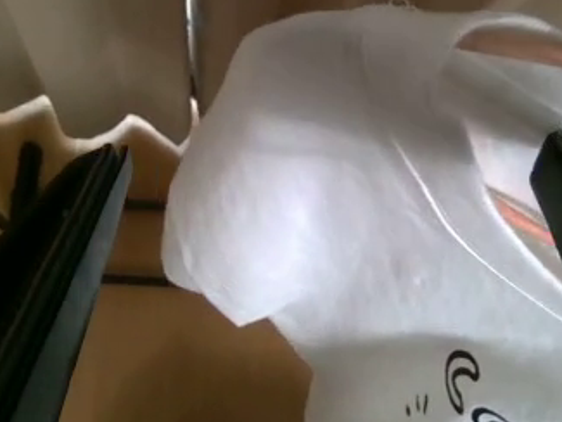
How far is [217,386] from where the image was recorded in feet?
3.852

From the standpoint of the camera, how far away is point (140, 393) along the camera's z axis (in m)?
1.149

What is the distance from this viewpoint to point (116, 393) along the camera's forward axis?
1.143 metres

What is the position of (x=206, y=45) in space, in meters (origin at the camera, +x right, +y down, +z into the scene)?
(-0.124, -0.277, 0.933)

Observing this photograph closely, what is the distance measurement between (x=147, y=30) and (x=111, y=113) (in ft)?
1.161

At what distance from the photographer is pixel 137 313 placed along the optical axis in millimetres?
1199

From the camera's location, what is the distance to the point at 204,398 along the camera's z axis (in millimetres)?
1163

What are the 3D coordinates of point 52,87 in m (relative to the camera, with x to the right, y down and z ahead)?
(-0.441, -0.240, 1.082)

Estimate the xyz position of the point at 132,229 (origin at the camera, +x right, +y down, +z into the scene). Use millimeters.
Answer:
(-326, 38, 1247)

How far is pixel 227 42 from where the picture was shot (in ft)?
3.012

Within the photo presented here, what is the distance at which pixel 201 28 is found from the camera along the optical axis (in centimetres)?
88.9

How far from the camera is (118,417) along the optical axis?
112.9 cm

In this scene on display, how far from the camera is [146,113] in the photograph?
123.7cm

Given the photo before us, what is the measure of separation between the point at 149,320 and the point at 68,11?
2.081 ft
